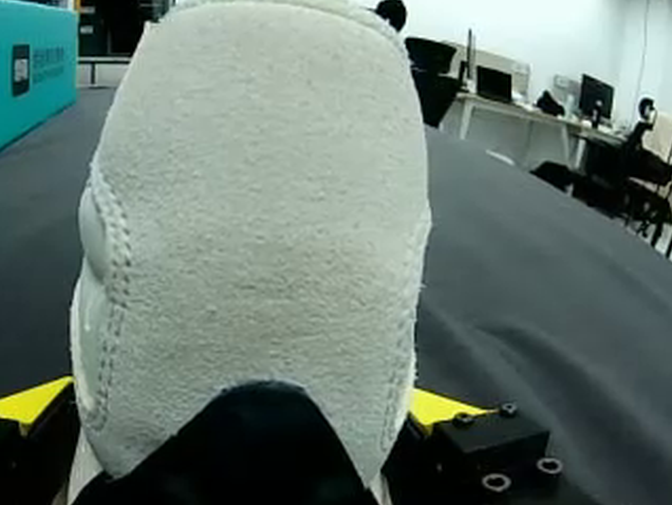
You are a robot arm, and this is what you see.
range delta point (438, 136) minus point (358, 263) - 69.2 cm.
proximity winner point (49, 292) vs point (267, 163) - Point (267, 163).
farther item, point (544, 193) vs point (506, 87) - Point (506, 87).
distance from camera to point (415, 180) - 6.9 cm.
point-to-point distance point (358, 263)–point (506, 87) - 372.7 cm.
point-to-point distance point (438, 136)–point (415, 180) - 73.3 cm.
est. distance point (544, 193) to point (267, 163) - 53.5 cm.
